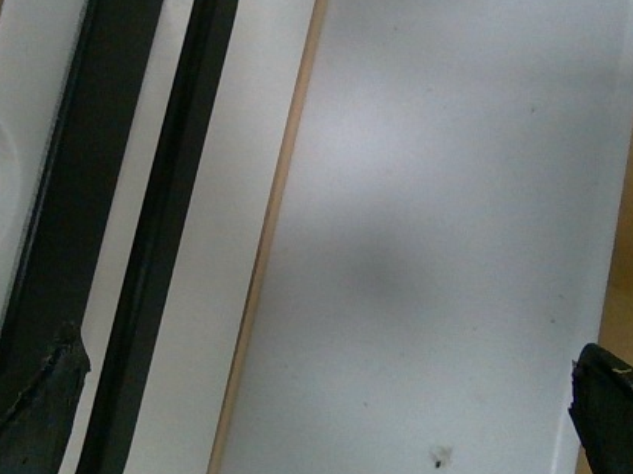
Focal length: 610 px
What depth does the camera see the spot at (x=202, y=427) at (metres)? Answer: 0.283 m
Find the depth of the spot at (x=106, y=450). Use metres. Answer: 0.156 m
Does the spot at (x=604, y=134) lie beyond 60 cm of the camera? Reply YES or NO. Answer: NO
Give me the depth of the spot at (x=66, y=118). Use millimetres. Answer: 155 mm
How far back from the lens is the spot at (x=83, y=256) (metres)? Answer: 0.167 m
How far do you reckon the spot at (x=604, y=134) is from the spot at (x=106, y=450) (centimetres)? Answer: 24.5 cm
